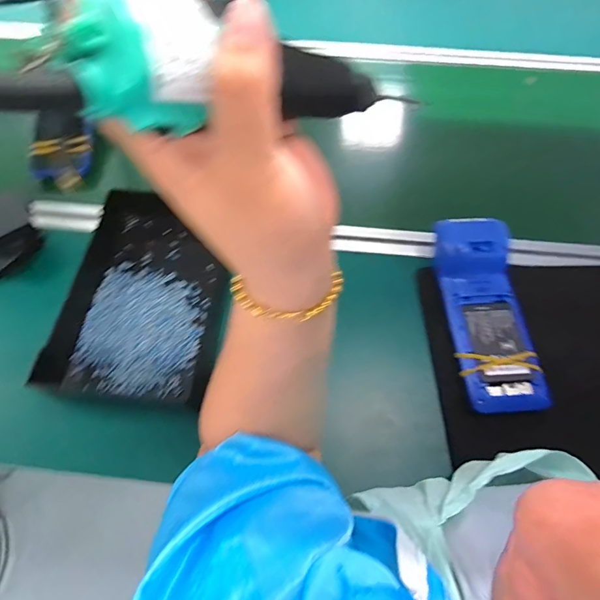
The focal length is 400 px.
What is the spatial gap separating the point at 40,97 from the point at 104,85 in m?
0.02

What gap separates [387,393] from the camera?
1.427ft

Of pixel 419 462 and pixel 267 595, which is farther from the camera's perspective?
pixel 419 462

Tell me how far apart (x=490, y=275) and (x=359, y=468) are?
260mm

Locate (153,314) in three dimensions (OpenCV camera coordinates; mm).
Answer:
(-170, 16, 462)

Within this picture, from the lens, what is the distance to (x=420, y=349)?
46.2 centimetres

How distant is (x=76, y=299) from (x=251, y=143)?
379 millimetres

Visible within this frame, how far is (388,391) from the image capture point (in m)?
0.44

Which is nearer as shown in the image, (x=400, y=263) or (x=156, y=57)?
(x=156, y=57)

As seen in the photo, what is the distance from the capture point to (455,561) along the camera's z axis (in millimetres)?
237

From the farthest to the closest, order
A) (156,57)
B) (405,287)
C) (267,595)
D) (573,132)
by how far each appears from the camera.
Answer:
(573,132)
(405,287)
(267,595)
(156,57)

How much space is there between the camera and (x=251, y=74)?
0.14m

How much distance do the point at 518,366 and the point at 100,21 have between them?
0.44 m

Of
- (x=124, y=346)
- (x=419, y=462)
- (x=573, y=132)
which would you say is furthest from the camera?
(x=573, y=132)

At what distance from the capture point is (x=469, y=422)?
0.42m

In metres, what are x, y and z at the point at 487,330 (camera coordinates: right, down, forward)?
(0.205, 0.034, 0.435)

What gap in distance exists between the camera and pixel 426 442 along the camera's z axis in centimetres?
41.0

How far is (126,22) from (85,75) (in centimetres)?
2.1

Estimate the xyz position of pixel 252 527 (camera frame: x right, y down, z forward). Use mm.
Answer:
(-28, 131, 229)

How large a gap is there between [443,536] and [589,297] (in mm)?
388

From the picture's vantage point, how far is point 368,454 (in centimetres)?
39.5

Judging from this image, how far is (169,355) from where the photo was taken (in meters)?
0.44

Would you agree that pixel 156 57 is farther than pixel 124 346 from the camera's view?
No
